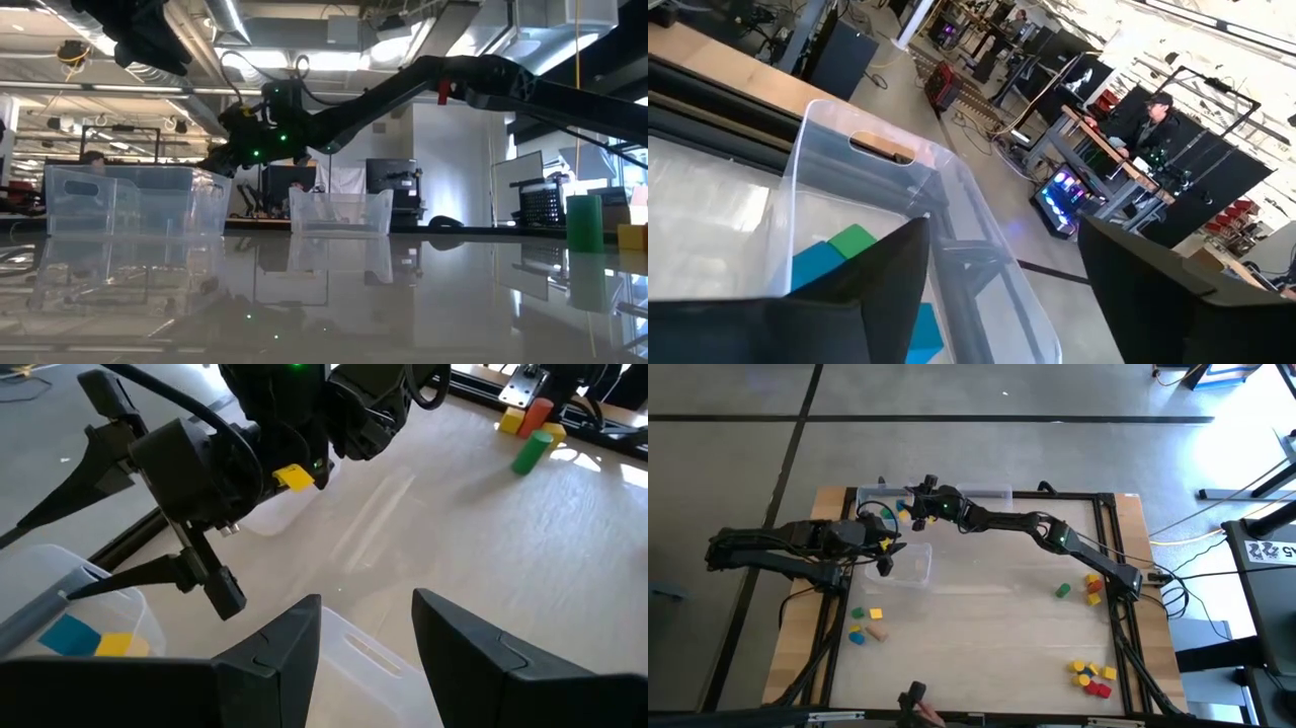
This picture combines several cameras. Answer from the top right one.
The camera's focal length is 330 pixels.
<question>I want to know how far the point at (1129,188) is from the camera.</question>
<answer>9.0 feet</answer>
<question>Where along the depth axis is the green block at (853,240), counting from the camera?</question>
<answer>0.7 feet</answer>
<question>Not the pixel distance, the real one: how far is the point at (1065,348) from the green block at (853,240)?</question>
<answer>6.1 feet</answer>
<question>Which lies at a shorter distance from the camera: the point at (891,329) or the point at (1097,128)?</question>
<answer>The point at (891,329)</answer>
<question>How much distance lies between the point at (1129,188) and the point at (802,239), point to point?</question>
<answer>9.6 feet</answer>
